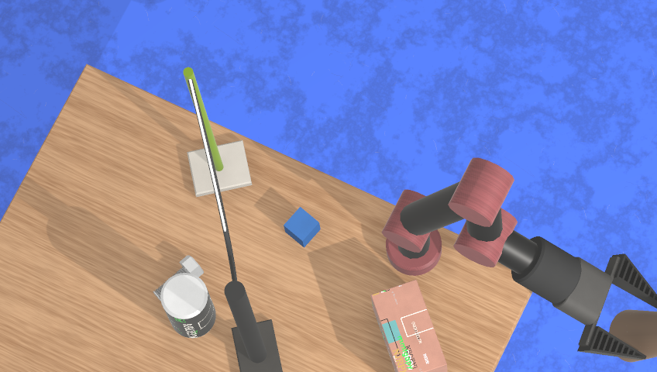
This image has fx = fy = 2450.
1. The can at 188,305 is less than 2 metres from camera, true? Answer yes or no.
No.
2. Quick one: depth of the cube at 302,227? Answer in a sentence.
The depth is 3.50 metres.
3. distance from camera to the point at 237,269? Tell me briefly.
About 3.52 metres.
4. Depth reading at the point at 398,223? Answer in a sentence.
The depth is 3.35 metres.
5. I'm wondering how far the can at 188,305 is from the cube at 302,227. Tell me briefly.
~0.22 metres
